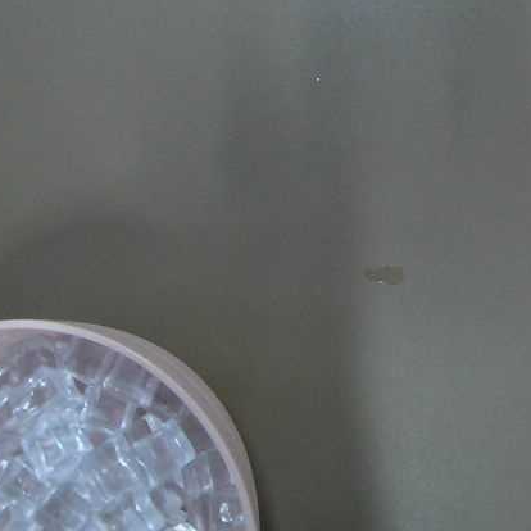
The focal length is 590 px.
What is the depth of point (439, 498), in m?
0.333
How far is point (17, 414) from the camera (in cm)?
29.8
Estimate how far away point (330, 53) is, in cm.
33.7
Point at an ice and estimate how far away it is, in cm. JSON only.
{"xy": [128, 380], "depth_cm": 28.9}
